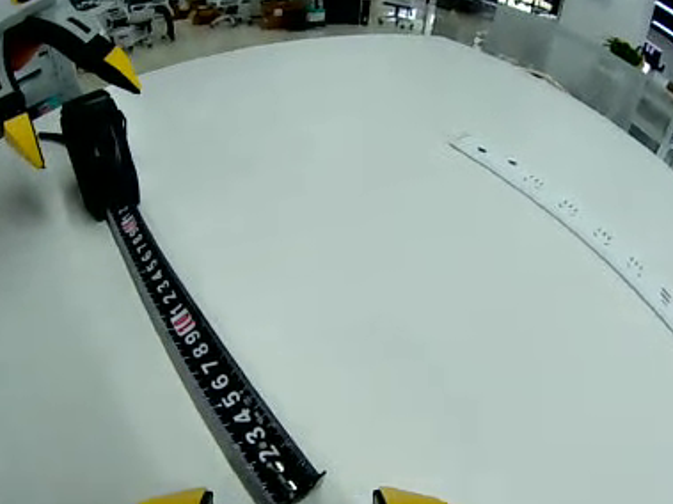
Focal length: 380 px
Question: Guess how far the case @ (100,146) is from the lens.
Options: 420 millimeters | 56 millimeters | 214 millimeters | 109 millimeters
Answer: 214 millimeters

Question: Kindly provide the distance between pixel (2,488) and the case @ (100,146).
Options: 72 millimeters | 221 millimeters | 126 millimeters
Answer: 221 millimeters

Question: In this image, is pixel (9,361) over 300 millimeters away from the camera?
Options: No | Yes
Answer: No

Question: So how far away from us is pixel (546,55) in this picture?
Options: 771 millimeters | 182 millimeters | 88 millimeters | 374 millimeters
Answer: 771 millimeters

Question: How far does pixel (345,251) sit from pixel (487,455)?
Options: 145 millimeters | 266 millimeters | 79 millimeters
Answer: 145 millimeters

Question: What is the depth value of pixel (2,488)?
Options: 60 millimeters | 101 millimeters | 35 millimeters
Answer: 101 millimeters

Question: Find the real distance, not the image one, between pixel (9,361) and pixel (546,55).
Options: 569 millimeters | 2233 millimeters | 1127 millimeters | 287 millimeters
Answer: 1127 millimeters

